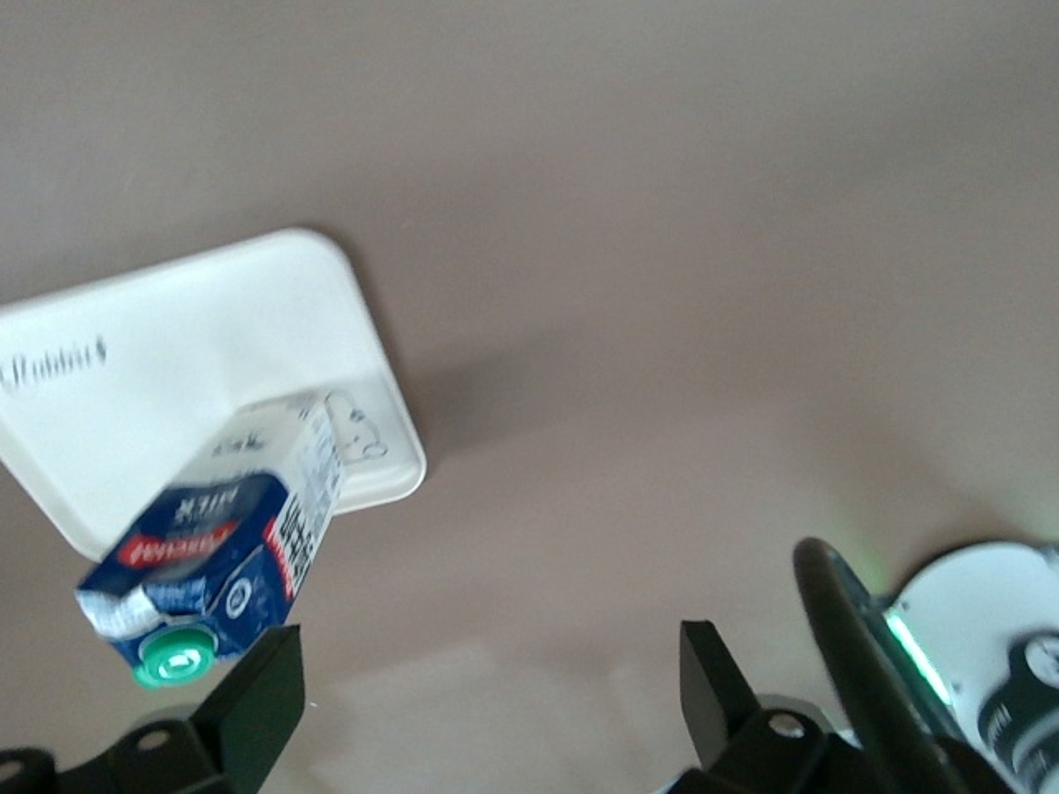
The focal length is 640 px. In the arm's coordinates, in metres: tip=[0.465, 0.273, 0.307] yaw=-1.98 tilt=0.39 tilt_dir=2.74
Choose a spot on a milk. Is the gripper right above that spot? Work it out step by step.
Milk: pixel (224, 554)
Where the gripper would land: (510, 268)
Error right in the picture ≈ -0.136 m
Error up in the picture ≈ -0.081 m
Picture right, in the arm's axes = (cos(yaw), sin(yaw)) = (cos(-1.98), sin(-1.98)) = (-0.398, -0.917)
Picture up, in the arm's axes = (-sin(yaw), cos(yaw)) = (0.917, -0.398)
Move = error right × picture right + error up × picture up = -0.136 × (-0.398, -0.917) + (-0.081) × (0.917, -0.398) = (-0.020, 0.157) m
Target = tip + move = (0.465, 0.273) + (-0.020, 0.157) = (0.445, 0.430) m
Distance to move = √((-0.020)² + 0.157²) = 0.158 m
Lined up (within 0.02 m)? 0.158 ≥ 0.02, so no
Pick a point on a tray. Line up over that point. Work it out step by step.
Tray: pixel (182, 364)
Where the gripper would land: (510, 268)
Error right in the picture ≈ -0.233 m
Error up in the picture ≈ -0.063 m
Picture right, in the arm's axes = (cos(yaw), sin(yaw)) = (cos(-1.98), sin(-1.98)) = (-0.398, -0.917)
Picture up, in the arm's axes = (-sin(yaw), cos(yaw)) = (0.917, -0.398)
Move = error right × picture right + error up × picture up = -0.233 × (-0.398, -0.917) + (-0.063) × (0.917, -0.398) = (0.035, 0.239) m
Target = tip + move = (0.465, 0.273) + (0.035, 0.239) = (0.500, 0.512) m
Distance to move = √(0.035² + 0.239²) = 0.242 m
Lined up already (within 0.02 m)? 0.242 ≥ 0.02, so no
